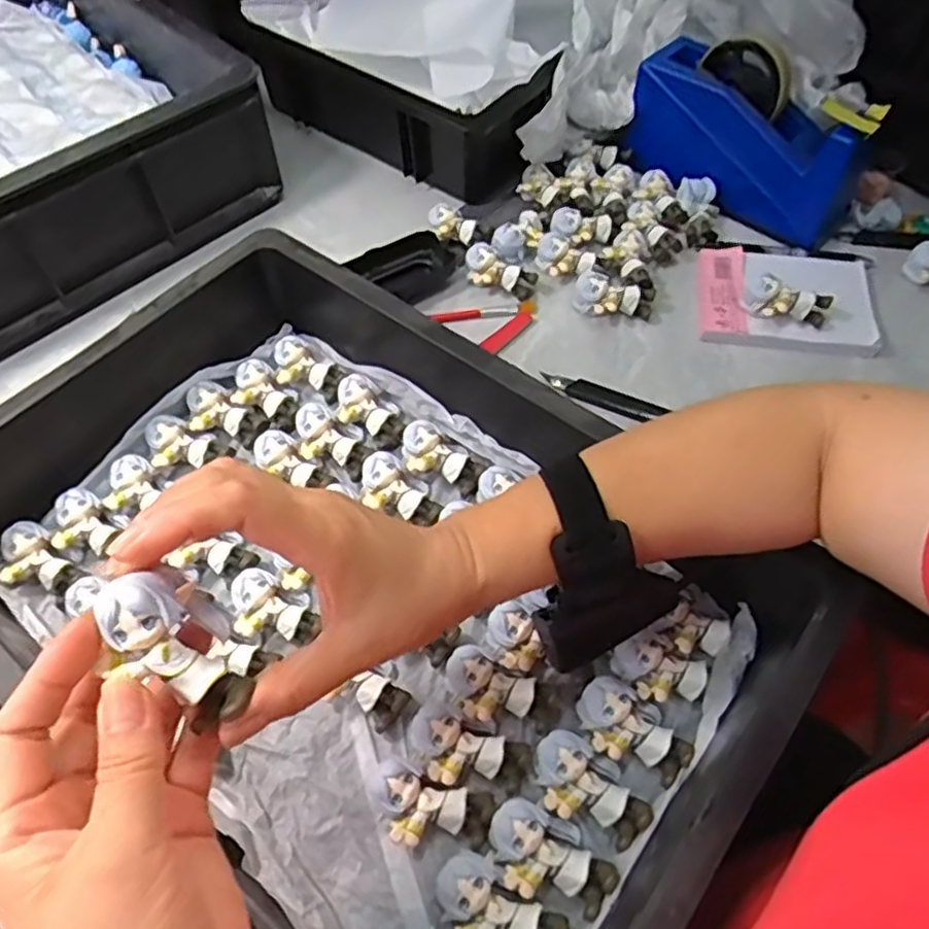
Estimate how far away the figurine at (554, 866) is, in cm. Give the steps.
Edges: (492, 816), (611, 894)
Actual size ~ 7.1 cm
Apparent size = sqrt((611 - 492)**2 + (894 - 816)**2) = 142 px
Focal length ~ 710 px
Distance from the camera = focal length * actual size / apparent size = 710 * 7.1 / 142 = 35.5 cm
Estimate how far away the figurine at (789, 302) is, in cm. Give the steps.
Edges: (752, 297), (825, 323)
Actual size ~ 6.2 cm
Apparent size = sqrt((825 - 752)**2 + (323 - 297)**2) = 77 px
Distance from the camera = focal length * actual size / apparent size = 710 * 6.2 / 77 = 57.2 cm
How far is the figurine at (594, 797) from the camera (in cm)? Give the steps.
Edges: (537, 746), (632, 842)
Actual size ~ 7.0 cm
Apparent size = sqrt((632 - 537)**2 + (842 - 746)**2) = 135 px
Distance from the camera = focal length * actual size / apparent size = 710 * 7.0 / 135 = 36.8 cm
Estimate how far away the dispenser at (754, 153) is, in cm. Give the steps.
Edges: (634, 87), (850, 201)
Actual size ~ 21.3 cm
Apparent size = sqrt((850 - 634)**2 + (201 - 87)**2) = 244 px
Distance from the camera = focal length * actual size / apparent size = 710 * 21.3 / 244 = 62.0 cm
